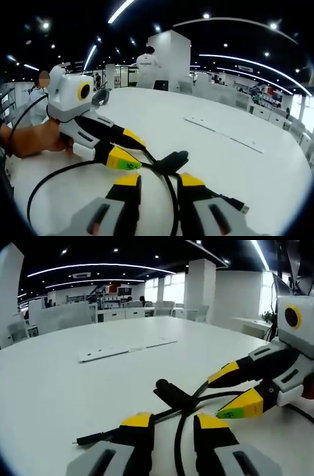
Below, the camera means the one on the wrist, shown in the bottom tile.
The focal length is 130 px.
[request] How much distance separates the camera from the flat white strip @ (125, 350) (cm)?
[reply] 30.9 cm
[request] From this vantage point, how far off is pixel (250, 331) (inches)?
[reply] 63.9 in
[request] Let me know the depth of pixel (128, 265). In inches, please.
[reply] 157.0 in
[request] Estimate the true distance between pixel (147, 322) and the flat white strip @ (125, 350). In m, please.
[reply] 0.443 m
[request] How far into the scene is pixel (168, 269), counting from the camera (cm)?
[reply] 482.6 cm
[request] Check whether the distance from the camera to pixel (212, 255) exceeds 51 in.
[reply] yes
